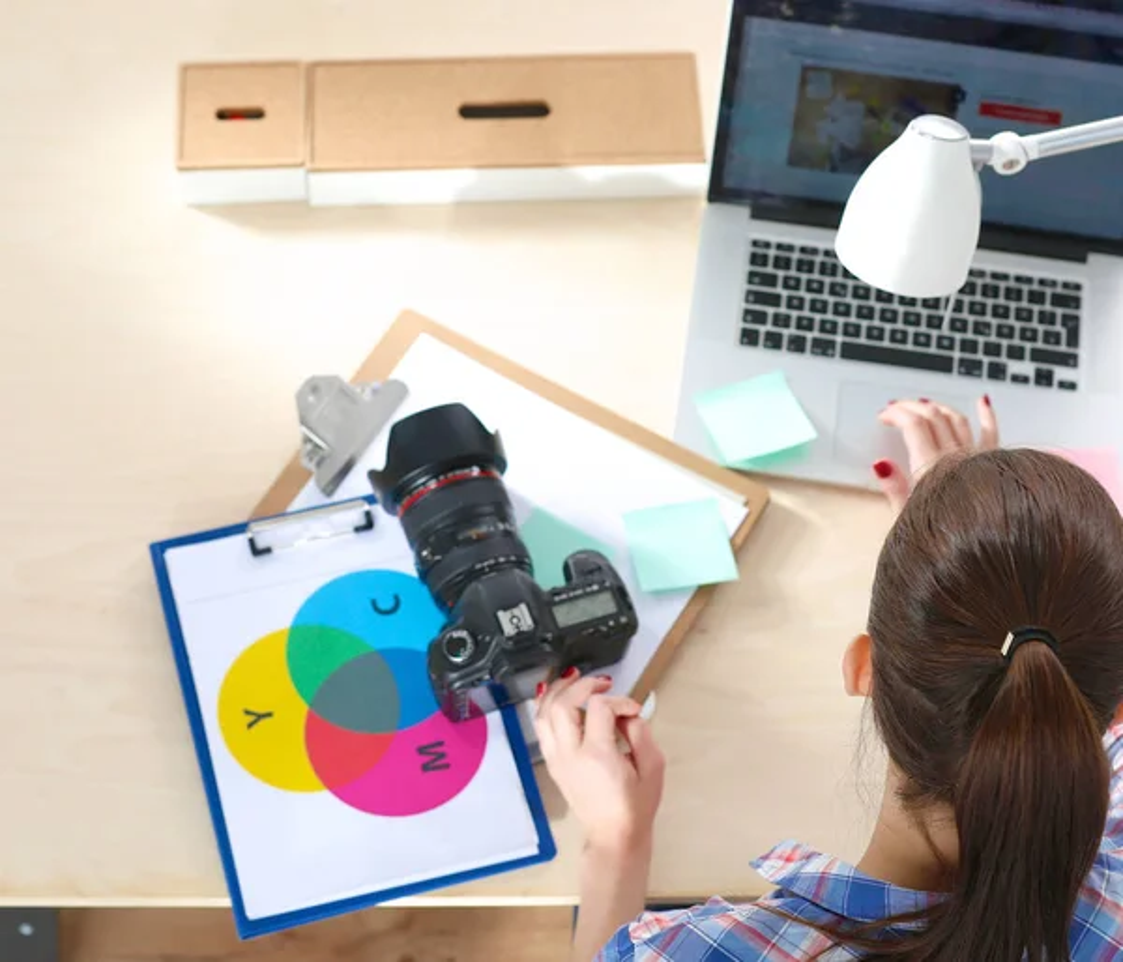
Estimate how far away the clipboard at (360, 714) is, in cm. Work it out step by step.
Edge pixels: (238, 524), (335, 916)
True size ~ 28.4 cm
Size in pixels = sqrt((335 - 238)**2 + (916 - 524)**2) = 404 px
Focal length ~ 1360 px
Depth = focal length * true size / size in pixels = 1360 * 28.4 / 404 = 95.6 cm
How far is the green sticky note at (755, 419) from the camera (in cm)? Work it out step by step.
Edge pixels: (708, 437), (803, 407)
True size ~ 8.0 cm
Size in pixels = sqrt((803 - 708)**2 + (437 - 407)**2) = 100 px
Depth = focal length * true size / size in pixels = 1360 * 8.0 / 100 = 108.8 cm
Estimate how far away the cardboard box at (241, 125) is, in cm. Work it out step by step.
Edge pixels: (241, 62), (241, 204)
True size ~ 12.1 cm
Size in pixels = 204 - 62 = 142 px
Depth = focal length * true size / size in pixels = 1360 * 12.1 / 142 = 115.9 cm
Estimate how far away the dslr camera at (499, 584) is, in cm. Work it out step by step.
Edge pixels: (444, 403), (533, 696)
True size ~ 21.4 cm
Size in pixels = sqrt((533 - 444)**2 + (696 - 403)**2) = 306 px
Depth = focal length * true size / size in pixels = 1360 * 21.4 / 306 = 95.1 cm
